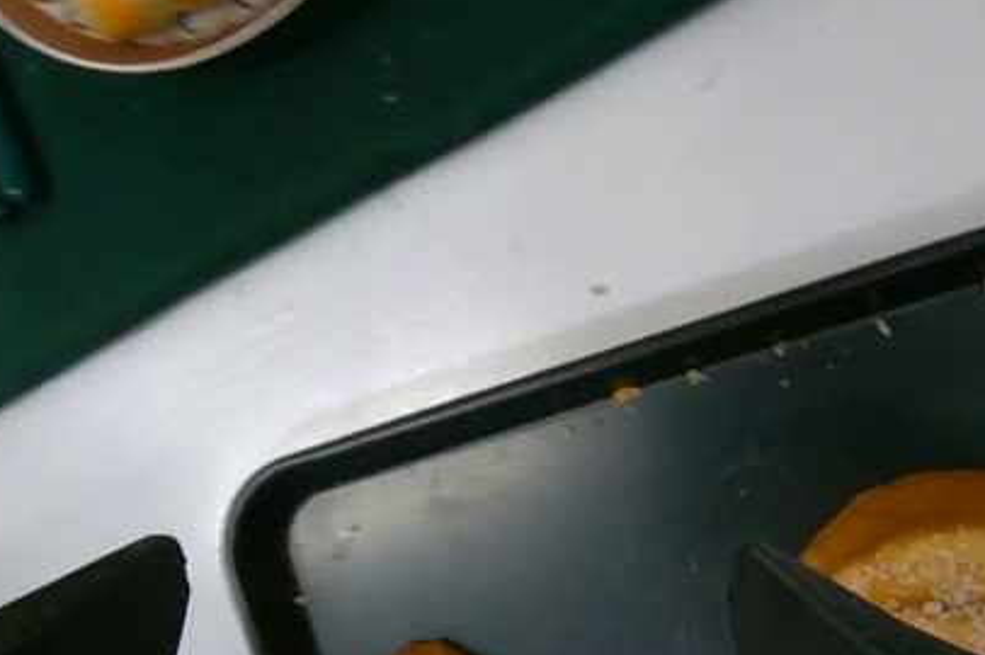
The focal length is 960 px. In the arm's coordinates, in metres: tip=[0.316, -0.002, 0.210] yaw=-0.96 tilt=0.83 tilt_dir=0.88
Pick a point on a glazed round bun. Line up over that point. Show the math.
Glazed round bun: pixel (971, 556)
Going straight down, the gripper lands at: (636, 448)
Error right in the picture ≈ 0.096 m
Error up in the picture ≈ -0.017 m
Picture right, in the arm's axes = (cos(yaw), sin(yaw)) = (cos(-0.96), sin(-0.96)) = (0.574, -0.819)
Picture up, in the arm's axes = (-sin(yaw), cos(yaw)) = (0.819, 0.574)
Move = error right × picture right + error up × picture up = 0.096 × (0.574, -0.819) + (-0.017) × (0.819, 0.574) = (0.041, -0.088) m
Target = tip + move = (0.316, -0.002) + (0.041, -0.088) = (0.357, -0.090) m
Length of the move = √(0.041² + (-0.088)²) = 0.097 m
Lined up to begin with (within 0.02 m)? 0.097 ≥ 0.02, so no
